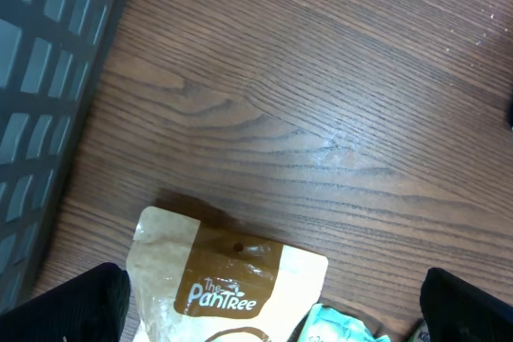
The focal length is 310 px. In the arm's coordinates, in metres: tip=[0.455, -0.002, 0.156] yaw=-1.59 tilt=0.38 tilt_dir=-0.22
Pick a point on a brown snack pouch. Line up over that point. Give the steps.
Brown snack pouch: at (226, 285)
Going straight down, the gripper lands at: (254, 197)
Gap right in the image ≈ -0.021 m
Gap up in the image ≈ -0.060 m
Image right, in the arm's axes = (cos(yaw), sin(yaw)) = (cos(-1.59), sin(-1.59)) = (-0.019, -1.000)
Image up, in the arm's axes = (-sin(yaw), cos(yaw)) = (1.000, -0.019)
Move = gap right * image right + gap up * image up = -0.021 * (-0.019, -1.000) + (-0.060) * (1.000, -0.019) = (-0.060, 0.022) m
New position = tip + move = (0.455, -0.002) + (-0.060, 0.022) = (0.395, 0.020) m
Length of the move = sqrt((-0.060)^2 + 0.022^2) = 0.064 m
Already lined up (within 0.02 m)? 0.064 >= 0.02, so no
